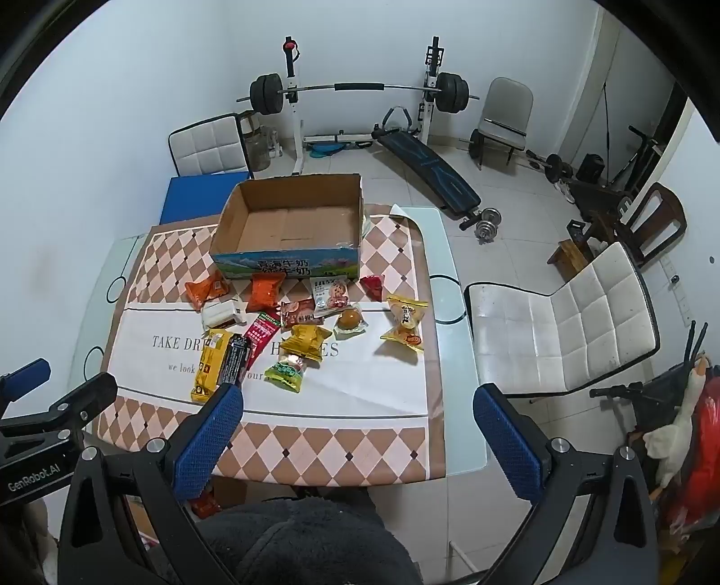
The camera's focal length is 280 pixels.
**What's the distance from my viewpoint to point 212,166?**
1138 mm.

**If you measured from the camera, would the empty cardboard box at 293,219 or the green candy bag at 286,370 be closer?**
The green candy bag.

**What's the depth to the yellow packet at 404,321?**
522 mm.

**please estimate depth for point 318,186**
676 mm.

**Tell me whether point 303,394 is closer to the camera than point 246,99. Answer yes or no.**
Yes.

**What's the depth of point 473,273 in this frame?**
1514 mm.

